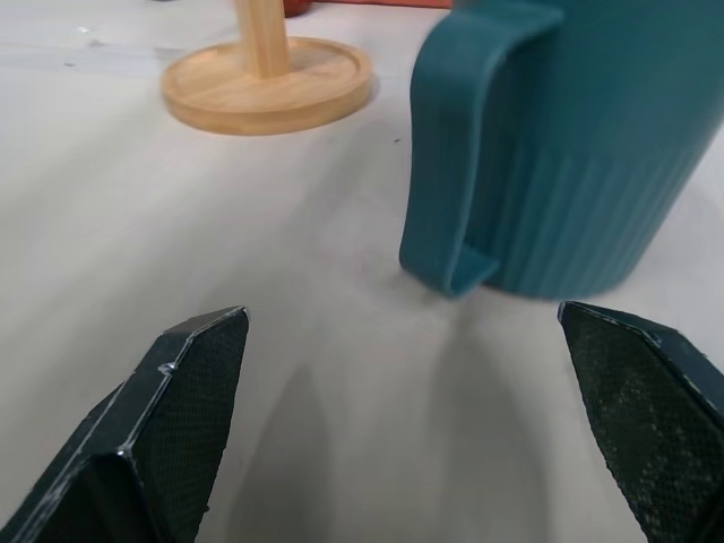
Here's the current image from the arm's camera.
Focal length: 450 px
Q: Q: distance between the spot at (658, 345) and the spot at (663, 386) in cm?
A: 0.7 centimetres.
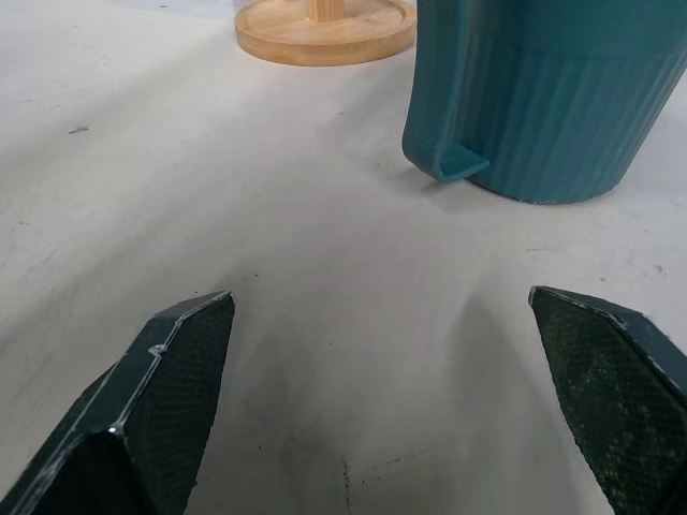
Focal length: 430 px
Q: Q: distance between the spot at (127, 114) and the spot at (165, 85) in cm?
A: 3.7 centimetres.
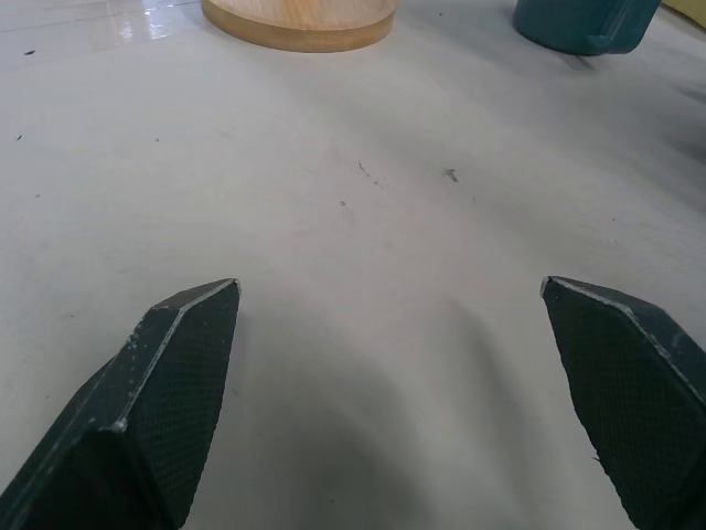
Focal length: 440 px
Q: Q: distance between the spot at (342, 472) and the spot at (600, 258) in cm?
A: 12.4 centimetres.
